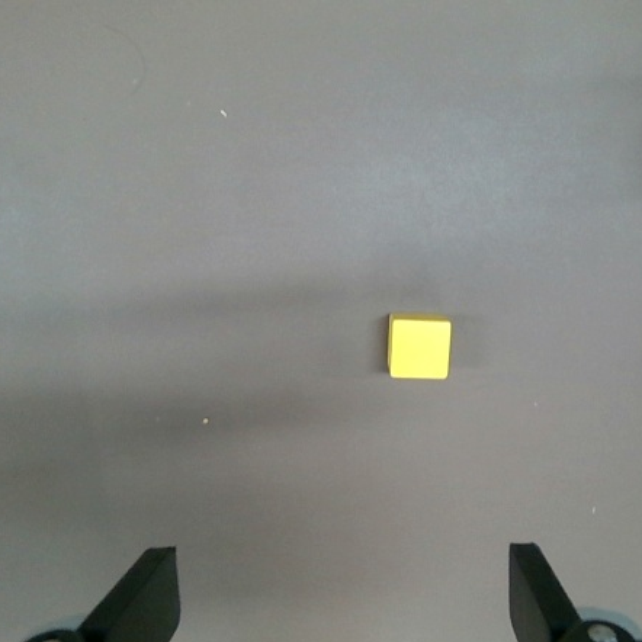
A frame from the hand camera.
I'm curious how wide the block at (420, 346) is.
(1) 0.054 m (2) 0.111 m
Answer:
1
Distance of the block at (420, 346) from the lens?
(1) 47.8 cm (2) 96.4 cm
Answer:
1
